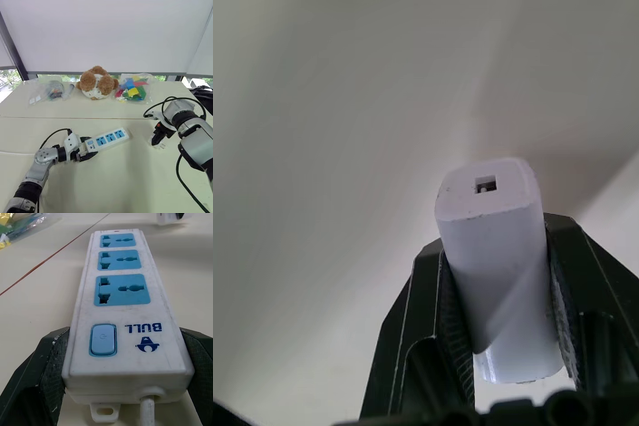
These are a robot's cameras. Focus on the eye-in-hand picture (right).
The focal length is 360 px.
(1) What is the true length of the white charger at pixel [498, 273], not its size in pixels (inches)? A rough figure will do.
Solution: 2 inches
(2) Depth to the white charger at pixel [498, 273], please. [inches] A rough figure will do.
Solution: 3 inches
